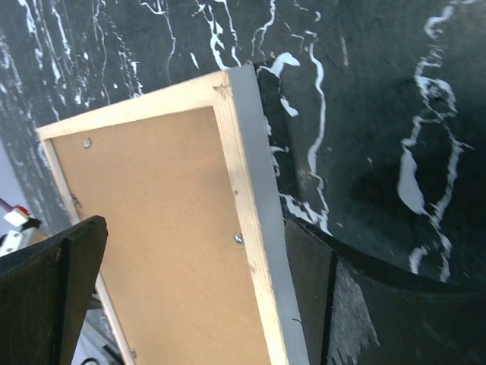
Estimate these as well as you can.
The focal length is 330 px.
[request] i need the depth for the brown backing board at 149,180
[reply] 26.5 centimetres.
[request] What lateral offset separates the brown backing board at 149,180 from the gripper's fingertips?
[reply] Left 4.1 centimetres.
